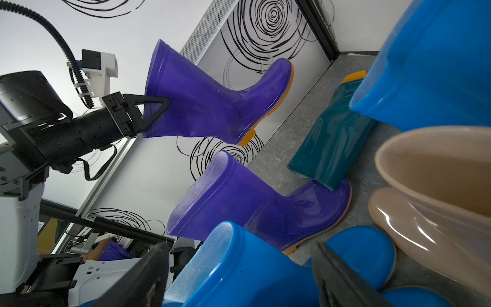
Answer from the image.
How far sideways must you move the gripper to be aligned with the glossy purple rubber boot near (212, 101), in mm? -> 66 millimetres left, more or less.
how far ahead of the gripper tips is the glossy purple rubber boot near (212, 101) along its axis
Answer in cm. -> 33.3 centimetres in the pointing direction.
